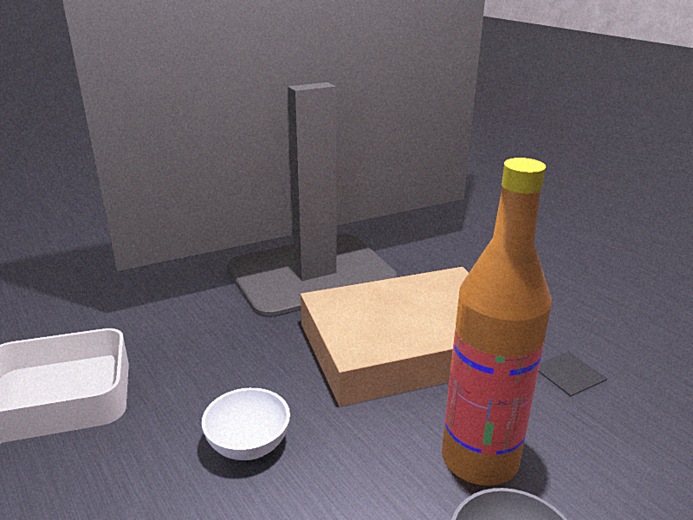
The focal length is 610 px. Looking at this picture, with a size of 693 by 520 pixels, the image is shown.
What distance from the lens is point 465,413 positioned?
544mm

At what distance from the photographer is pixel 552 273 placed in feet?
3.020

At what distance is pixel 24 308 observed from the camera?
0.830 m

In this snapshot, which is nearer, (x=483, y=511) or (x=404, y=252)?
(x=483, y=511)

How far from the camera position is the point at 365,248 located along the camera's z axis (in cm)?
96.7

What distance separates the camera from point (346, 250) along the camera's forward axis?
0.959 meters

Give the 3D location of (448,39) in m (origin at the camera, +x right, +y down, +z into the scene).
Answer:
(0.140, -0.303, 0.841)

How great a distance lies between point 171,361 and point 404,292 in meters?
0.297

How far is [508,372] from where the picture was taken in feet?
1.664

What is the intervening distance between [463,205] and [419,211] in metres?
0.090

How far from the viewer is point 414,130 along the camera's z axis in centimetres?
88.2

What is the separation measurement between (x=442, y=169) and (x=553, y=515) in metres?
0.555

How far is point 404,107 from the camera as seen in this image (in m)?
0.858

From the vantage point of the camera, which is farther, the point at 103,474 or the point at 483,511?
the point at 103,474

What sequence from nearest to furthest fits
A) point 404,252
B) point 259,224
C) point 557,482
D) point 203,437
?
point 557,482
point 203,437
point 259,224
point 404,252

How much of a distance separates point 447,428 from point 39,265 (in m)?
0.682

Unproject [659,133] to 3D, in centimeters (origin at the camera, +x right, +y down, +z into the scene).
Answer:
(79.0, -32.0, 154.6)
